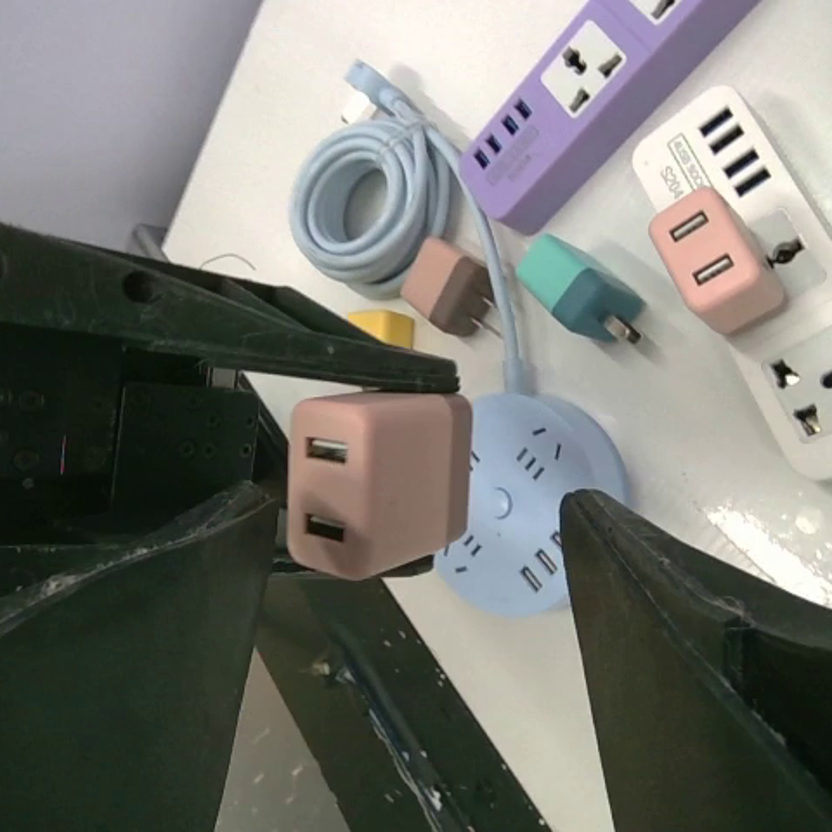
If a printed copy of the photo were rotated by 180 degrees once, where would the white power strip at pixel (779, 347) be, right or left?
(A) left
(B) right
A
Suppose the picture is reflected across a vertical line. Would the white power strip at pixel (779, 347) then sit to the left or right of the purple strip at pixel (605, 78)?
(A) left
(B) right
A
